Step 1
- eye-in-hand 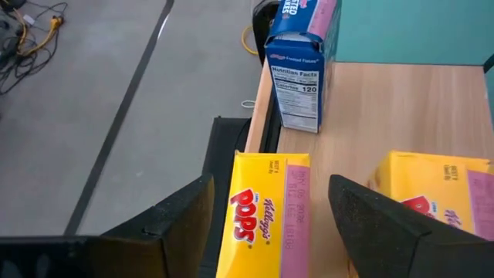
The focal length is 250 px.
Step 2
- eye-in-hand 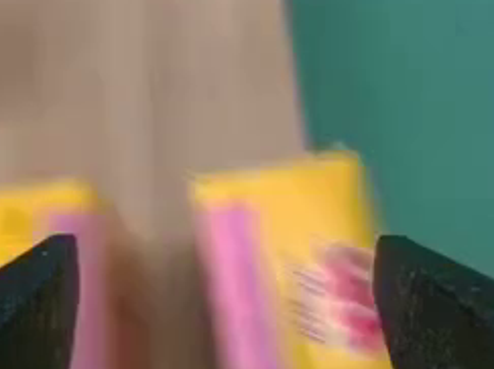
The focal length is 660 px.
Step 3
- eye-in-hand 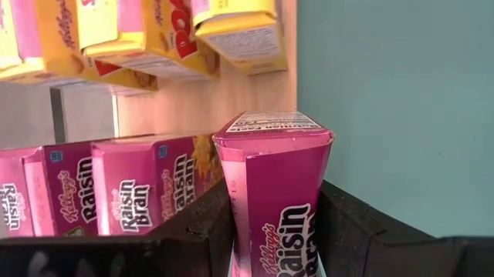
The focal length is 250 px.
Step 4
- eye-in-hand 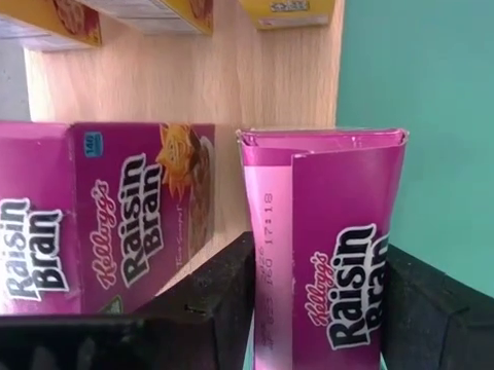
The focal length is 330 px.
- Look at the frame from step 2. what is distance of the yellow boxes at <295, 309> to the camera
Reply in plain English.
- I'd say 0.15m.
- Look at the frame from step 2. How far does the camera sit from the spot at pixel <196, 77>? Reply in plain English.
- It's roughly 0.30m from the lens.
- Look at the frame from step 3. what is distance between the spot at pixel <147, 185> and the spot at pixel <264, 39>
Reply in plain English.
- My estimate is 0.10m.
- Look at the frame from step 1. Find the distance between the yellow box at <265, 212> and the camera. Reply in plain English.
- That's 0.12m.
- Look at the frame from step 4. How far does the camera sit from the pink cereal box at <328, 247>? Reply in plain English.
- The camera is 0.08m from the pink cereal box at <328, 247>.
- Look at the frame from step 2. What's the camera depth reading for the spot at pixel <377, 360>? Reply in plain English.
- Somewhere near 0.15m.
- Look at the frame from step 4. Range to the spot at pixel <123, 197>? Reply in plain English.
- That's 0.12m.
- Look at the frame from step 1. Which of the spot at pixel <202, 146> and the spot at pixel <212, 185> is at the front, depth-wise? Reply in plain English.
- Closer: the spot at pixel <212, 185>
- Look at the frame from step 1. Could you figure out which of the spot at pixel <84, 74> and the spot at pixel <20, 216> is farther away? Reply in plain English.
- The spot at pixel <84, 74>.
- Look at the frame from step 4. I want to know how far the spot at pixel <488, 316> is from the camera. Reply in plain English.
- 0.05m from the camera.
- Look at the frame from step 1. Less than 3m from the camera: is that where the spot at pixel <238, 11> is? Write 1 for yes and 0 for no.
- 1
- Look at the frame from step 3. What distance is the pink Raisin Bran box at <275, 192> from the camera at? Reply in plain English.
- It's about 0.08m away.
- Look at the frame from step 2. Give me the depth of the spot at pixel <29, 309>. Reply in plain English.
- About 0.08m.
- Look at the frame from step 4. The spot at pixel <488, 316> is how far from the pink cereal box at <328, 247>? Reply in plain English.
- It comes to 0.03m.
